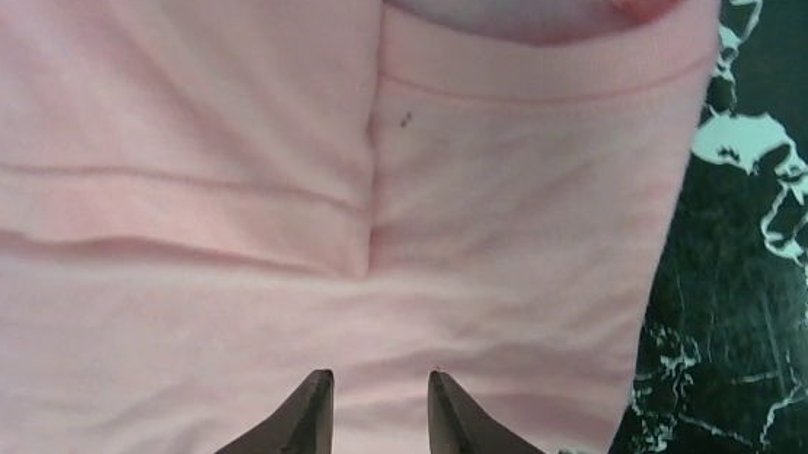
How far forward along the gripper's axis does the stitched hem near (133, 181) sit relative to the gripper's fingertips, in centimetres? 5.7 centimetres
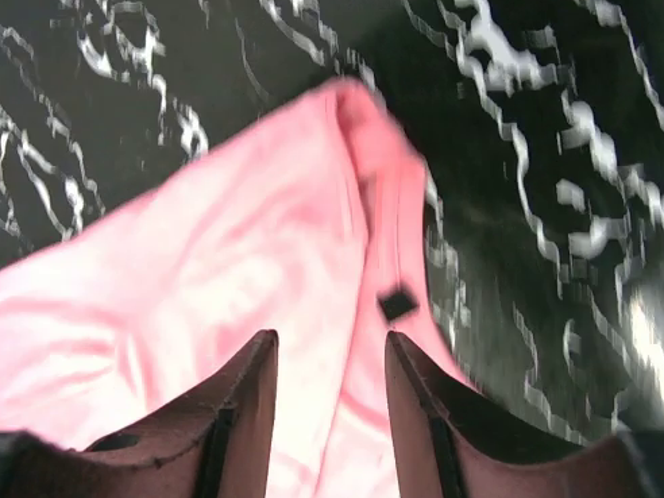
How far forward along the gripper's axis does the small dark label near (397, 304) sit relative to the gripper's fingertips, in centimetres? 7.6 centimetres
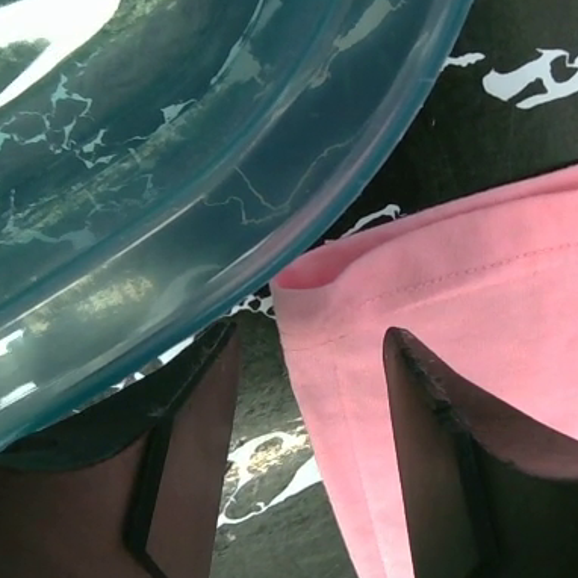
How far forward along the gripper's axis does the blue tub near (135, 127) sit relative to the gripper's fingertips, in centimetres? 3.8 centimetres
